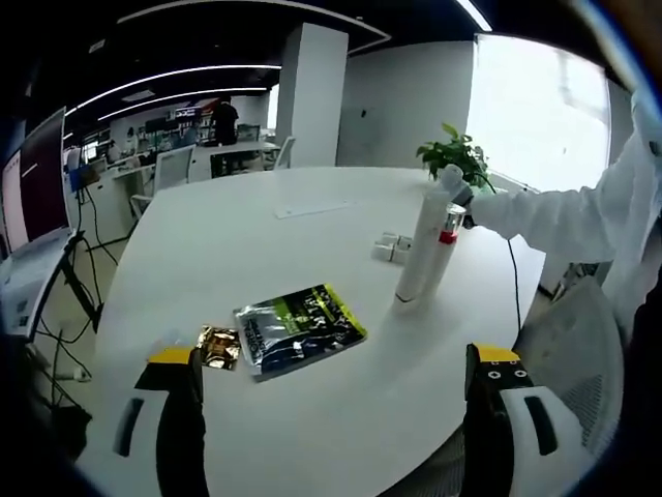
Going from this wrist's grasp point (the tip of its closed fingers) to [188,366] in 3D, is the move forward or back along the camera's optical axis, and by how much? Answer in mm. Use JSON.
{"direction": "back", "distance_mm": 53}

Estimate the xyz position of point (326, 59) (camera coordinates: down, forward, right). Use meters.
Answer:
(-2.608, 2.200, -0.121)

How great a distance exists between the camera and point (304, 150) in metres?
2.825

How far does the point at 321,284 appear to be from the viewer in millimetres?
367

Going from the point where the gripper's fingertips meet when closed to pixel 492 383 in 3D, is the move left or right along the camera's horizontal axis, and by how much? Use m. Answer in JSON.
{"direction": "right", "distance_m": 0.066}

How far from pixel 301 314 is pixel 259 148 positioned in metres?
2.409

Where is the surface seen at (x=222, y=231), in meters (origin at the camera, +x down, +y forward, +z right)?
(-0.041, 0.489, -0.276)

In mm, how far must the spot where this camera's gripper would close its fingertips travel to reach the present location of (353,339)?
165

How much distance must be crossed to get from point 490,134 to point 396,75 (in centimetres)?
165.3

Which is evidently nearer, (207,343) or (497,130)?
(207,343)

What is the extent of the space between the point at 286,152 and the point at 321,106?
1.298m

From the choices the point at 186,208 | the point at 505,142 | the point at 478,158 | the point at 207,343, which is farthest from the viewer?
the point at 505,142

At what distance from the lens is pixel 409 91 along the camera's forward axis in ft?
7.797

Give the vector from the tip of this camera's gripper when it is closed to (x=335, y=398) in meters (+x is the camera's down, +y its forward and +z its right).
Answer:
(0.114, 0.076, 0.003)

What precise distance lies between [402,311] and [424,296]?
1.76 inches

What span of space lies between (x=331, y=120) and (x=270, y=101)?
11.577 ft

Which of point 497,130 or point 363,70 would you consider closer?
point 497,130

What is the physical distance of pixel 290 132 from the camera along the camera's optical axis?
2.624 metres

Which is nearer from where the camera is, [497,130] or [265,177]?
[265,177]

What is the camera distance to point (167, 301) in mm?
278

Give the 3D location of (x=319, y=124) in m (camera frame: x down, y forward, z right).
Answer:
(-1.722, 2.719, -0.223)

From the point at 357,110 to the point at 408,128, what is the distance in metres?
1.123

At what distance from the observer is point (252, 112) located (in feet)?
16.016

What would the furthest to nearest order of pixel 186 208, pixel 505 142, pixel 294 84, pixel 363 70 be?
pixel 363 70 → pixel 294 84 → pixel 505 142 → pixel 186 208

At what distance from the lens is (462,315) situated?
0.317m

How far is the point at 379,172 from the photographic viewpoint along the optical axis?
1245mm

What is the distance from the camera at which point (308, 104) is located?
2482 mm
